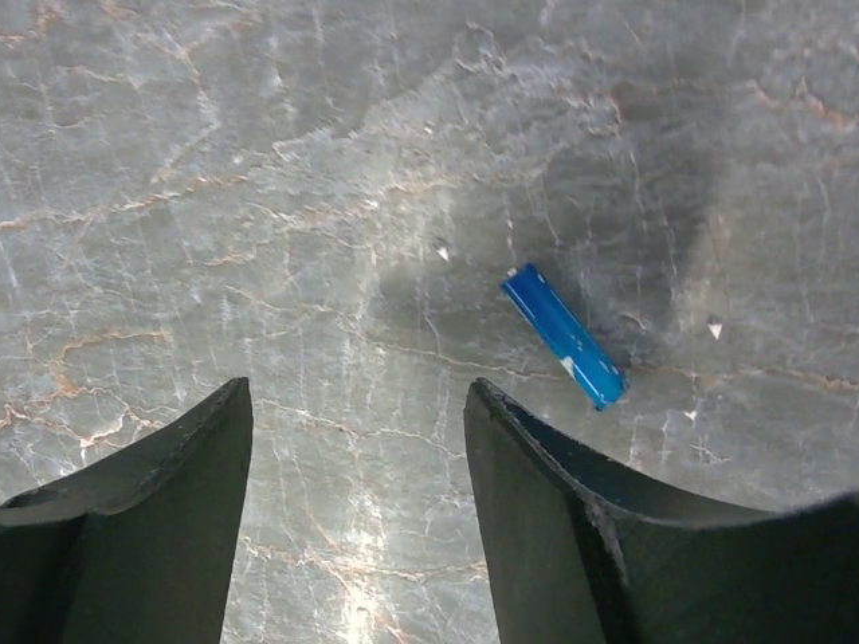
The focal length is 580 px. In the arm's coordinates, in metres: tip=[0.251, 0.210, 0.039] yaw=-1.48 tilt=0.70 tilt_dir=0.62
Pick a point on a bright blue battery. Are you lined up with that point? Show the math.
Bright blue battery: at (583, 358)
Going straight down, the gripper lands at: (404, 347)
Offset right in the image: about 0.052 m
Offset up in the image: about 0.007 m
Image right, in the arm's axes = (cos(yaw), sin(yaw)) = (cos(-1.48), sin(-1.48)) = (0.091, -0.996)
Image up, in the arm's axes = (-sin(yaw), cos(yaw)) = (0.996, 0.091)
Move = offset right * image right + offset up * image up = 0.052 * (0.091, -0.996) + 0.007 * (0.996, 0.091) = (0.012, -0.051) m
Goal = tip + move = (0.251, 0.210) + (0.012, -0.051) = (0.263, 0.159) m
Distance to move = sqrt(0.012^2 + (-0.051)^2) = 0.052 m
Lined up (within 0.02 m)? 0.052 >= 0.02, so no
